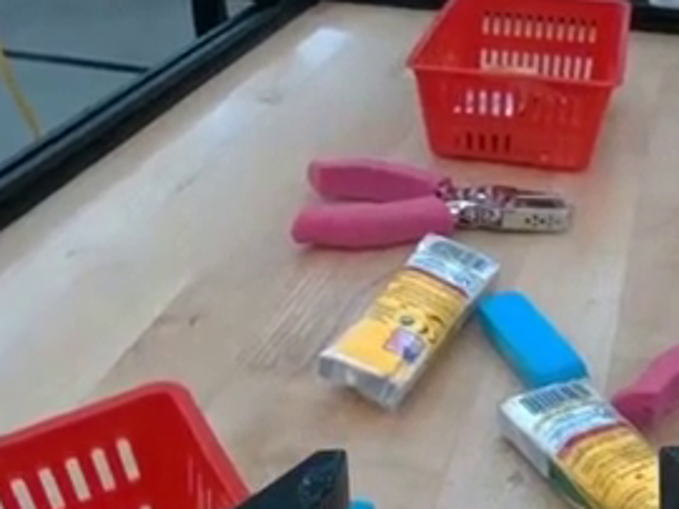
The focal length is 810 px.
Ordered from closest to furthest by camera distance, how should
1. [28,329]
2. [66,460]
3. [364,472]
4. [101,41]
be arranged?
1. [66,460]
2. [364,472]
3. [28,329]
4. [101,41]

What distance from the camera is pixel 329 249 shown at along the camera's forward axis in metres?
0.388

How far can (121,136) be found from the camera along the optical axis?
49.9 centimetres

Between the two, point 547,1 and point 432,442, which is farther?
point 547,1

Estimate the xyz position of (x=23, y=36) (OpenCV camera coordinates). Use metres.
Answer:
(-1.168, -0.805, 3.261)

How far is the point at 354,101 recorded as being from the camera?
21.08 inches

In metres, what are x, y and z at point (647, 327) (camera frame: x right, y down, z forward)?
(0.128, 0.030, 0.325)

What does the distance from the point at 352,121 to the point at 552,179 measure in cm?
13.6

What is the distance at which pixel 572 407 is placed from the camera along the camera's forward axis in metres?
0.261

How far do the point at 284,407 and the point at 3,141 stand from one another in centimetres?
254.9

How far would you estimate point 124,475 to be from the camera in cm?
22.9

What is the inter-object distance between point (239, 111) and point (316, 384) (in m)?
0.268

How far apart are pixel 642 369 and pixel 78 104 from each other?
2653 mm

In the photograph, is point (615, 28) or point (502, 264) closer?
point (502, 264)

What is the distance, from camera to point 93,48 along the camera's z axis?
312.7 centimetres

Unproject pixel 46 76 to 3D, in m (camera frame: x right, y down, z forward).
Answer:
(-0.985, -0.596, 2.945)

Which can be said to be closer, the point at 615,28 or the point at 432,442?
the point at 432,442

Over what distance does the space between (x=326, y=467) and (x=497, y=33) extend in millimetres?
476

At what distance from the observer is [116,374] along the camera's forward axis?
321 mm

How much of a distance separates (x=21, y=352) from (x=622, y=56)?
331 millimetres

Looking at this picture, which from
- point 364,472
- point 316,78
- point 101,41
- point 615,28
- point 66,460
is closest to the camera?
point 66,460

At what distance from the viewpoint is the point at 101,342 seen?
339mm

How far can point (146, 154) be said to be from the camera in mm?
485
